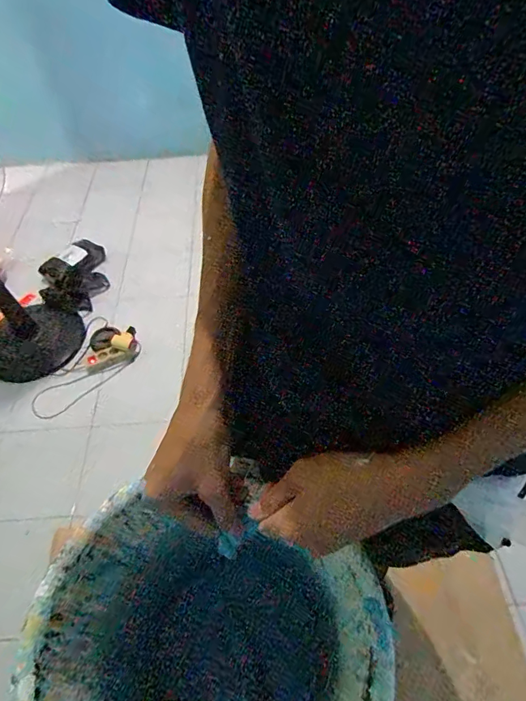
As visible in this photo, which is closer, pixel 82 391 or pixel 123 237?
pixel 82 391

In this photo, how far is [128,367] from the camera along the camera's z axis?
4.944 ft

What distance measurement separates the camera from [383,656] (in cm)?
30.7

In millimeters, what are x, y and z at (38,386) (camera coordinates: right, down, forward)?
(-801, 129, 1486)

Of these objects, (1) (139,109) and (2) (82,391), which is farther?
(1) (139,109)

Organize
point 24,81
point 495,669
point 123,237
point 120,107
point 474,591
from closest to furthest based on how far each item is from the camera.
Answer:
1. point 495,669
2. point 474,591
3. point 24,81
4. point 120,107
5. point 123,237

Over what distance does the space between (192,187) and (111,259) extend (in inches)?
22.13

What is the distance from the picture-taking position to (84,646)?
390 millimetres

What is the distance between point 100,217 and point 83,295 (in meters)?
0.525

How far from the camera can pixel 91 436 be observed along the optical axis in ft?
4.486

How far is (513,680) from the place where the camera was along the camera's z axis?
36.91 inches

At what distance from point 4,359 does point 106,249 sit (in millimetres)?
654

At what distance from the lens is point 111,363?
1.503 m

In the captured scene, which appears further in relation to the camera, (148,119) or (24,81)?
(148,119)

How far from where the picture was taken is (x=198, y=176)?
2105 mm

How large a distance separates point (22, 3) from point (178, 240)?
0.916m

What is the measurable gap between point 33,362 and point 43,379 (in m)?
0.078

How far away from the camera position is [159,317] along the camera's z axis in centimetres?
161.5

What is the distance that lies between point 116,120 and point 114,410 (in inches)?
45.42

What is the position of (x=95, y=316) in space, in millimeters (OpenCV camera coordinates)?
(-656, -132, 1641)

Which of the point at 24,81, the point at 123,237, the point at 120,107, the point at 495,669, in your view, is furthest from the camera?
the point at 123,237

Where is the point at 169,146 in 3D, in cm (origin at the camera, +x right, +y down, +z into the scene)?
(-42.0, -91.7, 188.8)

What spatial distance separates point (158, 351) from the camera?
156.9cm
